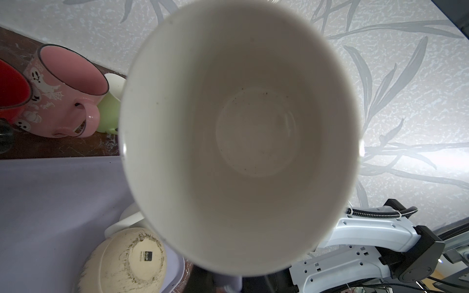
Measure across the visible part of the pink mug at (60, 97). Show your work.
Physical span ~ 13.8 cm
Endpoints: (50, 137), (74, 51)
Apparent span = sqrt((74 - 50)**2 + (137 - 51)**2) = 89 px
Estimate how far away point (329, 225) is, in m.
0.062
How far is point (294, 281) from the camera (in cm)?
37.8
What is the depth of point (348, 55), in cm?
62.8
